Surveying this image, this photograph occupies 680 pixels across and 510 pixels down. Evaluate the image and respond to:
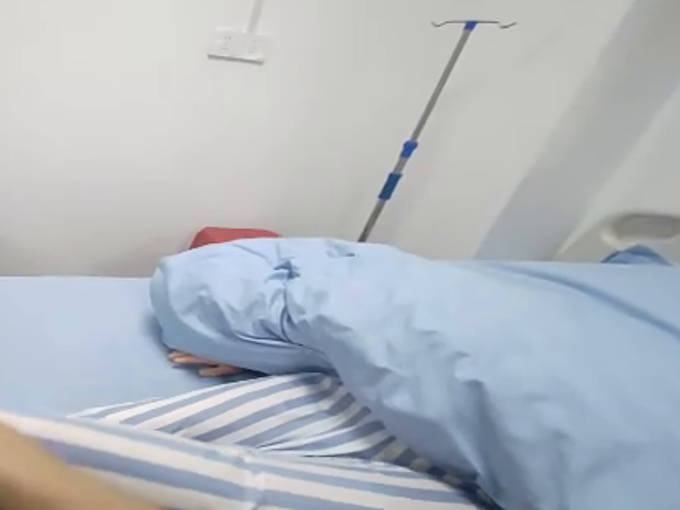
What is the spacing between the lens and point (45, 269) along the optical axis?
153.8 centimetres

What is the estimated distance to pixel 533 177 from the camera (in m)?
1.843

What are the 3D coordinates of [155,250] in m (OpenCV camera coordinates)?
(-0.563, -0.017, 1.632)

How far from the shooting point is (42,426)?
0.989 ft

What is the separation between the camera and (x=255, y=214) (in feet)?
5.583

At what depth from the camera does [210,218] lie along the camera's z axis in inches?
64.69

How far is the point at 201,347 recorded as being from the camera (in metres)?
0.883

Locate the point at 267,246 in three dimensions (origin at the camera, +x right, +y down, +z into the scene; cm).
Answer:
(-12.0, -1.9, 96.0)

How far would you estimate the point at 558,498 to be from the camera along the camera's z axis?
564 millimetres

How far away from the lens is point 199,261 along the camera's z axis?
0.917 metres

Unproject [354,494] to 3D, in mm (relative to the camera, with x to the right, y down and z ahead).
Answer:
(8, 294, 542)

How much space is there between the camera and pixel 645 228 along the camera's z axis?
6.194 ft
